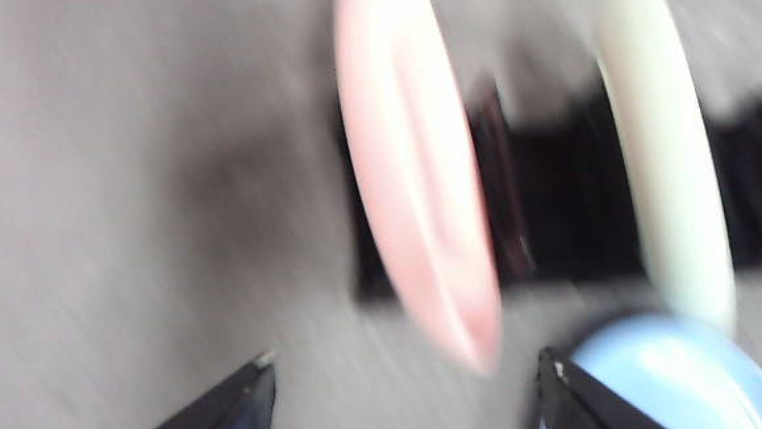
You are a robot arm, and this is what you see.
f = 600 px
Ignoring left-right and up-down, how far ahead of the fingers along the approach axis is the blue plate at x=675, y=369?
(A) 11 cm
(B) 3 cm
(C) 5 cm
(D) 24 cm
D
Determine whether the blue plate is positioned to the right of the gripper in the frame.
(A) Yes
(B) No
A
